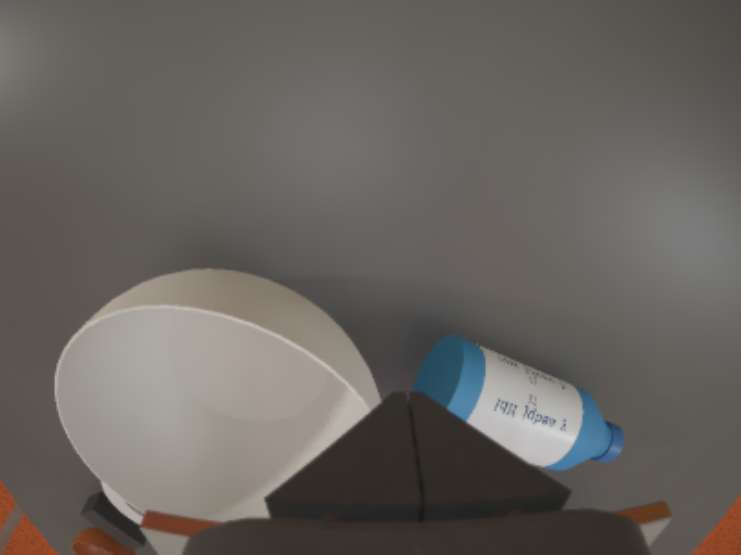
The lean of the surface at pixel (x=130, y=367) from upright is 33°.
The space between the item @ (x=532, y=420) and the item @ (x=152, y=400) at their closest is 0.023 m.
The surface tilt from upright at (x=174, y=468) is 17°.
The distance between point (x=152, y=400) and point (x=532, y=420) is 0.242 m.
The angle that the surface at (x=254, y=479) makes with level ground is 66°.
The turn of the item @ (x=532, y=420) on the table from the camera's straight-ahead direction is 63°.
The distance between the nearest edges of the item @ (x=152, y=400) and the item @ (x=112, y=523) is 0.183 m.
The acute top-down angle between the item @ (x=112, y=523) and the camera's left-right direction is 56°.
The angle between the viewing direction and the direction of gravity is 26°.
